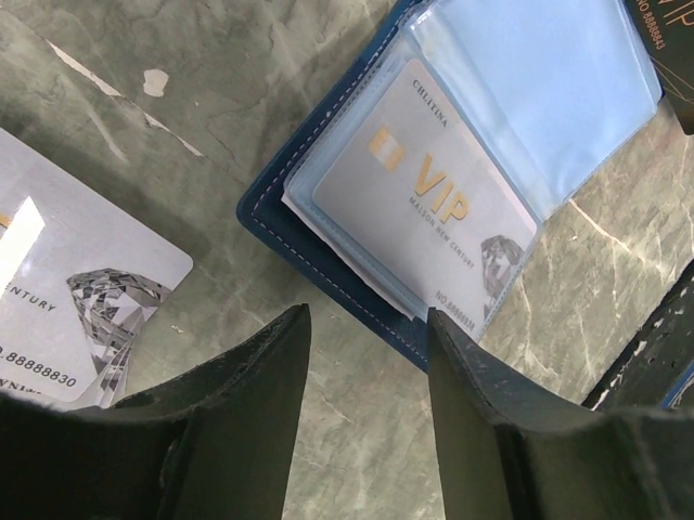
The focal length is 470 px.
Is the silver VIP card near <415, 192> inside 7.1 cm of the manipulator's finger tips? yes
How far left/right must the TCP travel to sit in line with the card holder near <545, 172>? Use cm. right by 6.7 cm
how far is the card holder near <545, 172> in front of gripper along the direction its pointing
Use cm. 6.0 cm
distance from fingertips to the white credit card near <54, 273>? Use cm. 8.6 cm
